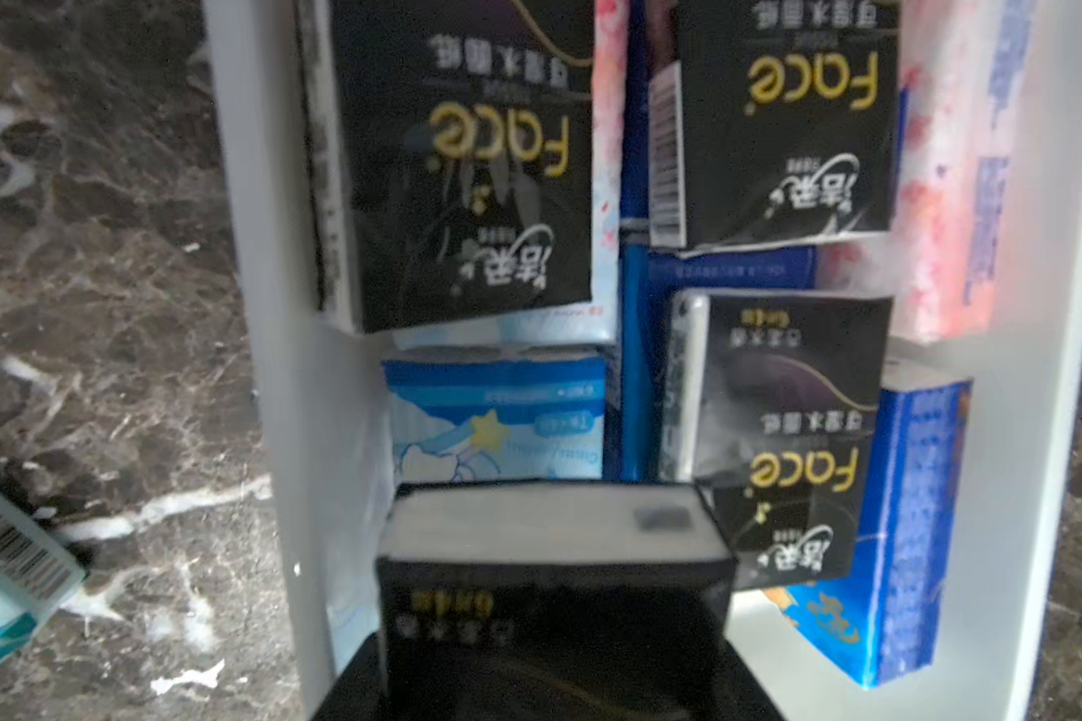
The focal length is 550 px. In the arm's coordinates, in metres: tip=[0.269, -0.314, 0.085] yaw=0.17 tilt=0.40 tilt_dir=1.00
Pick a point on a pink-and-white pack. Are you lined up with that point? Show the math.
Pink-and-white pack: pixel (965, 130)
Where the gripper would land: (560, 658)
Gap right in the image ≈ 0.092 m
Gap up in the image ≈ 0.089 m
Image right, in the arm's axes = (cos(yaw), sin(yaw)) = (cos(0.17), sin(0.17)) = (0.986, 0.169)
Image up, in the arm's axes = (-sin(yaw), cos(yaw)) = (-0.169, 0.986)
Move = gap right × image right + gap up × image up = 0.092 × (0.986, 0.169) + 0.089 × (-0.169, 0.986) = (0.076, 0.103) m
Target = tip + move = (0.269, -0.314) + (0.076, 0.103) = (0.345, -0.211) m
Length of the move = √(0.076² + 0.103²) = 0.128 m
Lined up (within 0.02 m)? 0.128 ≥ 0.02, so no
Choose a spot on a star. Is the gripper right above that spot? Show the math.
Star: pixel (489, 433)
Where the gripper would land: (560, 658)
Gap right in the image ≈ -0.005 m
Gap up in the image ≈ 0.027 m
Image right, in the arm's axes = (cos(yaw), sin(yaw)) = (cos(0.17), sin(0.17)) = (0.986, 0.169)
Image up, in the arm's axes = (-sin(yaw), cos(yaw)) = (-0.169, 0.986)
Move = gap right × image right + gap up × image up = -0.005 × (0.986, 0.169) + 0.027 × (-0.169, 0.986) = (-0.009, 0.026) m
Target = tip + move = (0.269, -0.314) + (-0.009, 0.026) = (0.260, -0.288) m
Length of the move = √((-0.009)² + 0.026²) = 0.028 m
Lined up (within 0.02 m)? 0.028 ≥ 0.02, so no
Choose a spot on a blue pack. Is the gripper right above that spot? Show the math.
Blue pack: pixel (908, 534)
Where the gripper would land: (560, 658)
Gap right in the image ≈ 0.092 m
Gap up in the image ≈ 0.002 m
Image right, in the arm's axes = (cos(yaw), sin(yaw)) = (cos(0.17), sin(0.17)) = (0.986, 0.169)
Image up, in the arm's axes = (-sin(yaw), cos(yaw)) = (-0.169, 0.986)
Move = gap right × image right + gap up × image up = 0.092 × (0.986, 0.169) + 0.002 × (-0.169, 0.986) = (0.090, 0.018) m
Target = tip + move = (0.269, -0.314) + (0.090, 0.018) = (0.359, -0.296) m
Length of the move = √(0.090² + 0.018²) = 0.092 m
Lined up (within 0.02 m)? 0.092 ≥ 0.02, so no
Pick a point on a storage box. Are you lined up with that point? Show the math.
Storage box: pixel (1059, 383)
Where the gripper would land: (560, 658)
Gap right in the image ≈ 0.115 m
Gap up in the image ≈ 0.038 m
Image right, in the arm's axes = (cos(yaw), sin(yaw)) = (cos(0.17), sin(0.17)) = (0.986, 0.169)
Image up, in the arm's axes = (-sin(yaw), cos(yaw)) = (-0.169, 0.986)
Move = gap right × image right + gap up × image up = 0.115 × (0.986, 0.169) + 0.038 × (-0.169, 0.986) = (0.107, 0.057) m
Target = tip + move = (0.269, -0.314) + (0.107, 0.057) = (0.376, -0.257) m
Length of the move = √(0.107² + 0.057²) = 0.121 m
Lined up (within 0.02 m)? 0.121 ≥ 0.02, so no
